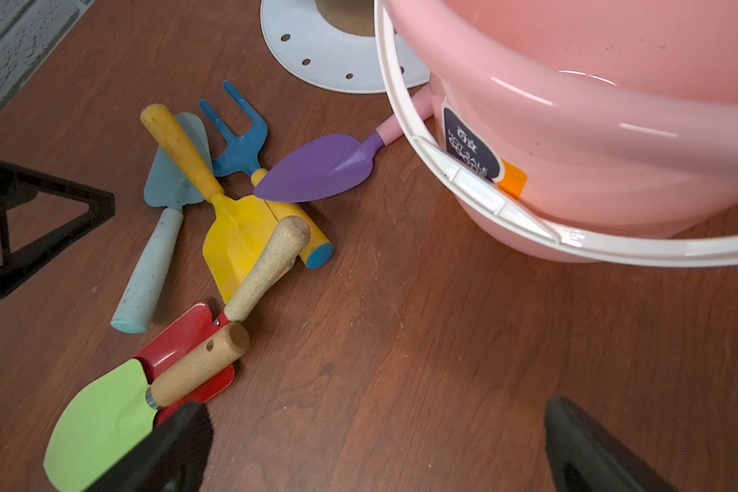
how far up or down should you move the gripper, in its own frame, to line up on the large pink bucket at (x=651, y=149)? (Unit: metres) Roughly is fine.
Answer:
up: 0.07
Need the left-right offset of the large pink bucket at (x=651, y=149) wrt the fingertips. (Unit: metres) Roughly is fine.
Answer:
right: 0.06
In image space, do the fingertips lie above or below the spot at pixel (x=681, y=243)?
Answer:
below
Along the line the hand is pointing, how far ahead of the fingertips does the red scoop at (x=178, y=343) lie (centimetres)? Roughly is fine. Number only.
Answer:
14
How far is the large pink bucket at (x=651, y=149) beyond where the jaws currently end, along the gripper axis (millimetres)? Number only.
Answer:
20
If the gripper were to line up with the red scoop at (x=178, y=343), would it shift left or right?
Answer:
left
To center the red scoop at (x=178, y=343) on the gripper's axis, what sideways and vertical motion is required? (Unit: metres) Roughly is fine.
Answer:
left: 0.16; down: 0.11
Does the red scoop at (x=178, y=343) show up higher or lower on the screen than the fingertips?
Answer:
higher
